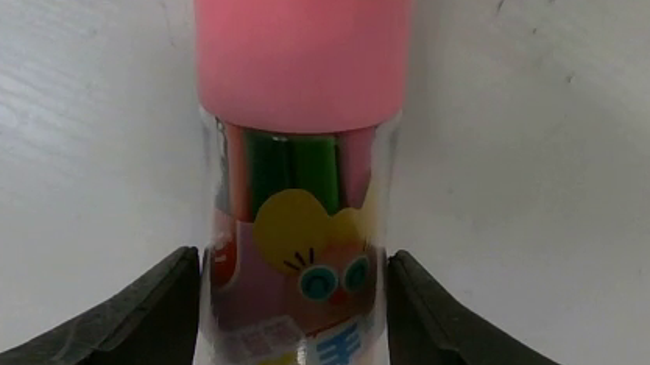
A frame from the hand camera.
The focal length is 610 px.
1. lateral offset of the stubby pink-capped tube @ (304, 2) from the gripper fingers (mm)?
4mm right.
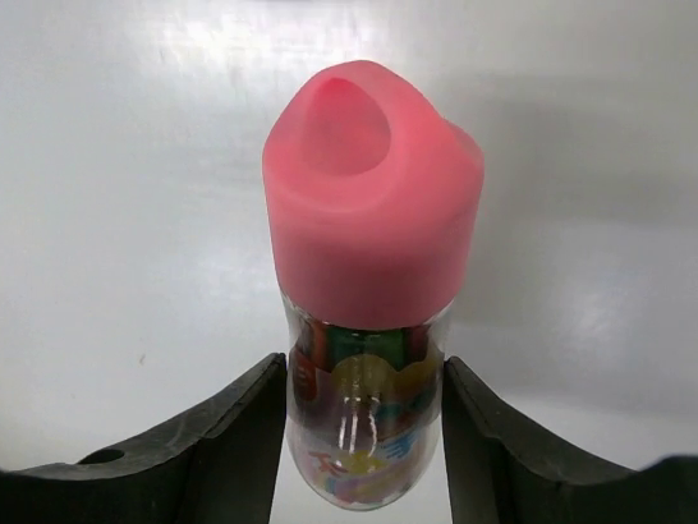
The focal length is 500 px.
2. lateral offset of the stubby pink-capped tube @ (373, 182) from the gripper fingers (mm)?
4mm right.
